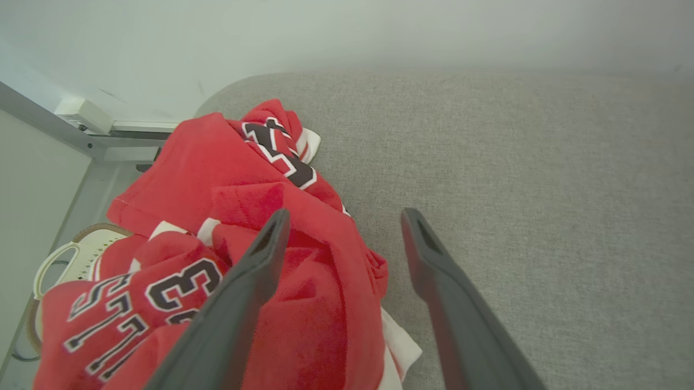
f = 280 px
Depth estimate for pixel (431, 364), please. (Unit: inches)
approx. 6.3 inches
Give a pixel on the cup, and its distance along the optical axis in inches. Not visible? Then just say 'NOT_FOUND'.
NOT_FOUND
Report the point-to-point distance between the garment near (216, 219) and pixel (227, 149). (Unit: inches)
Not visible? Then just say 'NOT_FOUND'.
approx. 2.0 inches
